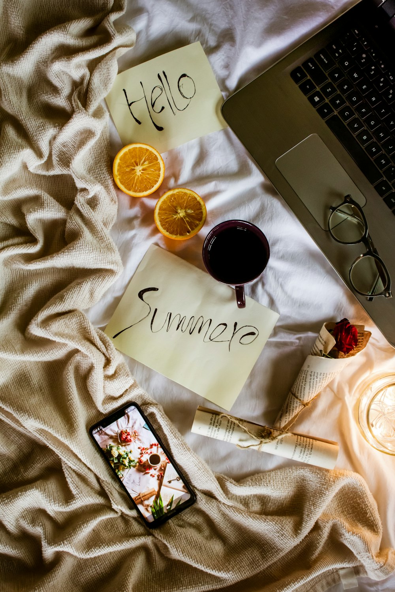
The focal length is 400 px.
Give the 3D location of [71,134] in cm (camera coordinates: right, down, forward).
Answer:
(-23, -29, 73)

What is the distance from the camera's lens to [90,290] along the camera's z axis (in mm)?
740

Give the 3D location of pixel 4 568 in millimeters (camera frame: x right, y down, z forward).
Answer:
(-358, 505, 738)

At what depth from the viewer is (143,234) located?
782mm

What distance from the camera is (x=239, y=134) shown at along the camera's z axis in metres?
0.75

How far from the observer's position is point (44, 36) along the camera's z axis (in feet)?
2.31

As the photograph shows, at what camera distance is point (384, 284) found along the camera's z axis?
0.72 m

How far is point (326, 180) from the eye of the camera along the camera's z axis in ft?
2.36

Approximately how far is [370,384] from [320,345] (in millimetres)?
142

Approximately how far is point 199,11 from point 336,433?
87 cm

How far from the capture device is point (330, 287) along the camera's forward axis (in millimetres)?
782

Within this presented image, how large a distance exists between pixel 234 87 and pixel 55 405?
703 millimetres

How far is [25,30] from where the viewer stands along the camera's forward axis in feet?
2.45

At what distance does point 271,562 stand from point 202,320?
1.54ft

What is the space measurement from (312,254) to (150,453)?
0.49m

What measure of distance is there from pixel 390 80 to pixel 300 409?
24.1 inches

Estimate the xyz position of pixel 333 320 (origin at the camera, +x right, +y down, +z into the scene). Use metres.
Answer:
(0.27, 0.05, 0.79)

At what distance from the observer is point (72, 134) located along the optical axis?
73 centimetres
